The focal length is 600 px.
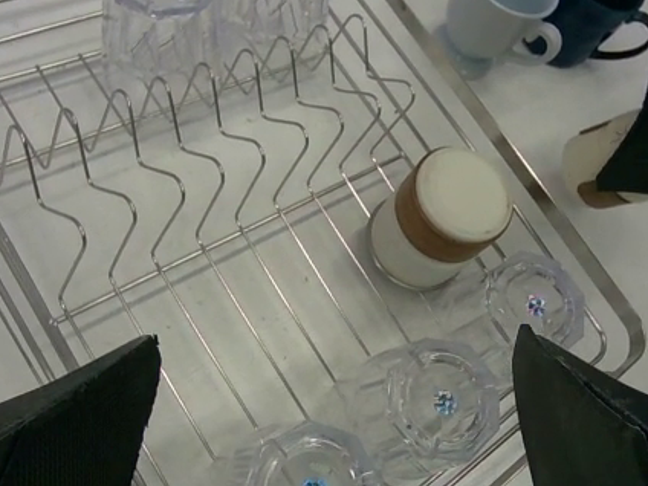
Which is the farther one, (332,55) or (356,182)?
(332,55)

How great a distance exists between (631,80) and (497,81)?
173 mm

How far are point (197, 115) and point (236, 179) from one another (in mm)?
60

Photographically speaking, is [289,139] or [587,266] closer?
[587,266]

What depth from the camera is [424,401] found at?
0.306 m

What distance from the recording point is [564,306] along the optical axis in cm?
34.7

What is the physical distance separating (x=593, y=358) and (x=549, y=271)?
0.535 ft

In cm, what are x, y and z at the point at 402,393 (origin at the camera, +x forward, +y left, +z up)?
(30.5, -4.1, -7.8)

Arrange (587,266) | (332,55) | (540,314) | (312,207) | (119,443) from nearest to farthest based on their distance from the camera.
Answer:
1. (119,443)
2. (540,314)
3. (587,266)
4. (312,207)
5. (332,55)

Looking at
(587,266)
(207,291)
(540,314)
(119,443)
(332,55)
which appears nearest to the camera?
(119,443)

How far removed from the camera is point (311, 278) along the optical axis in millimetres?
437

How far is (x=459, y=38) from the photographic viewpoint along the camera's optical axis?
53.1 centimetres

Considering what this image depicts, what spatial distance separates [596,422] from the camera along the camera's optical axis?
92 millimetres

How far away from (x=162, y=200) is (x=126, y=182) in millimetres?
28

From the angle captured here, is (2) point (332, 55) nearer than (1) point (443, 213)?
No

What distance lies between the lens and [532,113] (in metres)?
0.562

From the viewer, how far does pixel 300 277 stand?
435 millimetres

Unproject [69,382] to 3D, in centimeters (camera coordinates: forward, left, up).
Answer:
(11.6, 4.9, -2.7)

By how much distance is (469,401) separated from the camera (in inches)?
12.28

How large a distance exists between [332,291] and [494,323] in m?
0.137

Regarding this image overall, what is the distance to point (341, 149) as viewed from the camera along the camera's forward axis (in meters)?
0.488

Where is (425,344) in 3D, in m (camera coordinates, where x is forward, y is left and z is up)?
(0.318, -0.055, -0.055)

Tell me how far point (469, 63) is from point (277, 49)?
189mm
